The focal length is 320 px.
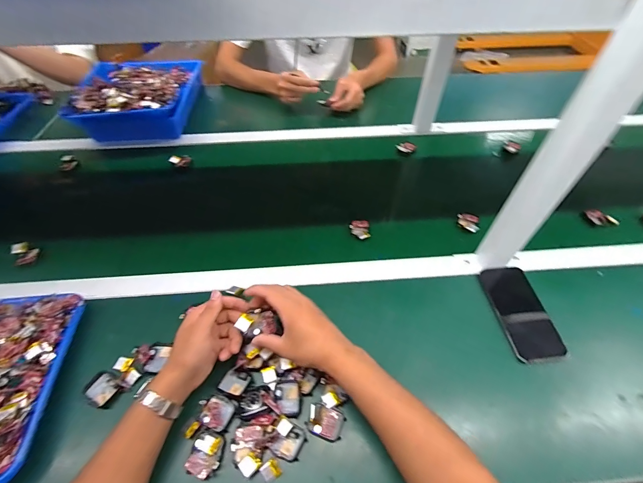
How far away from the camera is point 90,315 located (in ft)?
1.594

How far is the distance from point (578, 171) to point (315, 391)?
1.438 feet

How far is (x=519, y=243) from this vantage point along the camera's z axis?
1.622 feet

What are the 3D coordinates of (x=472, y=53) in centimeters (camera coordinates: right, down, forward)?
(113.9, -140.8, 237.4)

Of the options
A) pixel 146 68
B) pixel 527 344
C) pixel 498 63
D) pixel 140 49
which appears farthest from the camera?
pixel 498 63

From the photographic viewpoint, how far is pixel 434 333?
1.952 feet

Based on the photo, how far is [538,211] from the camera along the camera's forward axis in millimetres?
442

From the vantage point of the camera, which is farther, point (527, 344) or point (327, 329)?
point (527, 344)

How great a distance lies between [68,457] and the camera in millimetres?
393

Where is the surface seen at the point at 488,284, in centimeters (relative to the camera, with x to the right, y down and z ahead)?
(30.1, 7.7, 57.0)

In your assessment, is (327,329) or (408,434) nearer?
(408,434)

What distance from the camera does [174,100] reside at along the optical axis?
2.507 ft

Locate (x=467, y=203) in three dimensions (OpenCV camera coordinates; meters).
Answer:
(0.380, -0.098, 0.822)

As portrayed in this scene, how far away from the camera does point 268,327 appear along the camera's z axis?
1.444ft

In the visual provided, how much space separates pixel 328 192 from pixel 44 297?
29.69 inches

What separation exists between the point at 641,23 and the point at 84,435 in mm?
745

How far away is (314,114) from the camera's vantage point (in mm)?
884

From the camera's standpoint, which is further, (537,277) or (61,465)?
(537,277)

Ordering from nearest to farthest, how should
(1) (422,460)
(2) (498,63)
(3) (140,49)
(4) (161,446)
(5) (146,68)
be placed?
(1) (422,460) < (4) (161,446) < (5) (146,68) < (3) (140,49) < (2) (498,63)

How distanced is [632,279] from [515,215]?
0.268 meters

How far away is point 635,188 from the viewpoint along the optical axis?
3.368ft

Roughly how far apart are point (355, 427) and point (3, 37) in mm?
813

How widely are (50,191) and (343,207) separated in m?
0.935
